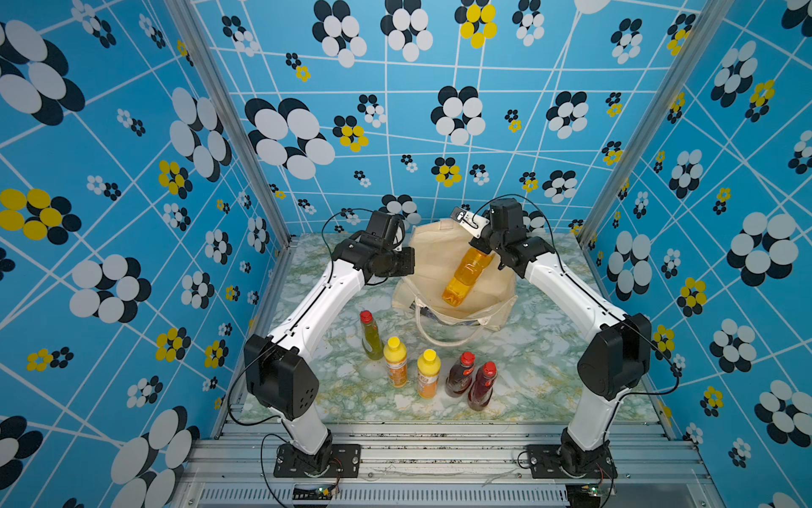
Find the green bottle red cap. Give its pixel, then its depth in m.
(373, 345), 0.819 m
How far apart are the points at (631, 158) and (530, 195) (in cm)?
30.8
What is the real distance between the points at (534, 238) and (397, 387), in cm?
53.8
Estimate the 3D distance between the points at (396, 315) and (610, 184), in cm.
84.0
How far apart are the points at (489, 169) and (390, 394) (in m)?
0.771
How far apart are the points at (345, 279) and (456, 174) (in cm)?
67.7
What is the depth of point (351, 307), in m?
1.036
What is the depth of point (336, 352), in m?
0.935
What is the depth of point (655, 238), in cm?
90.3
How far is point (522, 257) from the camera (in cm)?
61.0
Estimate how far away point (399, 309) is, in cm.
102.2
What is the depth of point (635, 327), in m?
0.478
